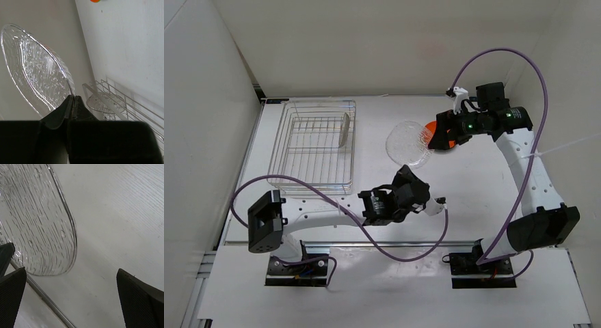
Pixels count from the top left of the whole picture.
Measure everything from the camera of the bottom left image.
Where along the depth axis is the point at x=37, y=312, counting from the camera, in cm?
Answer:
47.7
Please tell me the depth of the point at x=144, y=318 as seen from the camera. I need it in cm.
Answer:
8.7
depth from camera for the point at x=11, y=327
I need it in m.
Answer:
0.113
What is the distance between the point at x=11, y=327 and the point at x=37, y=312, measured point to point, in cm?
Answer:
39.9
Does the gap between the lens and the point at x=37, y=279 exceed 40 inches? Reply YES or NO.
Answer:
NO
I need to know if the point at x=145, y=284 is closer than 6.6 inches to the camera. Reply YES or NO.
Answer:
YES
